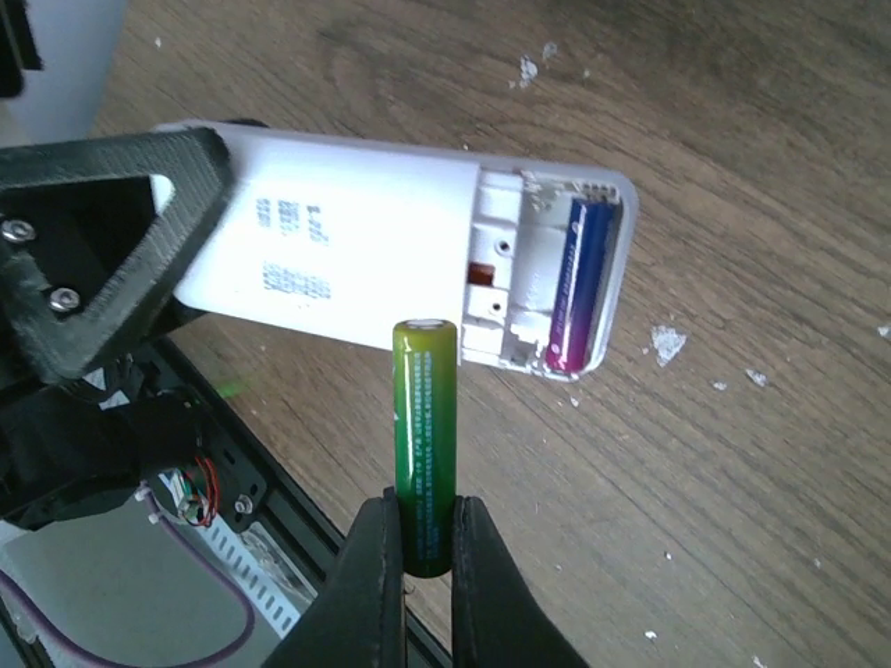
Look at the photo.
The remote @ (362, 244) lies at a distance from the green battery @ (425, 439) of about 6.3 cm.
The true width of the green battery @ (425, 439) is 1.0 cm.
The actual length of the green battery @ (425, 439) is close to 4.4 cm.
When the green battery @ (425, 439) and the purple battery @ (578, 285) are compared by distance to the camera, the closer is the green battery.
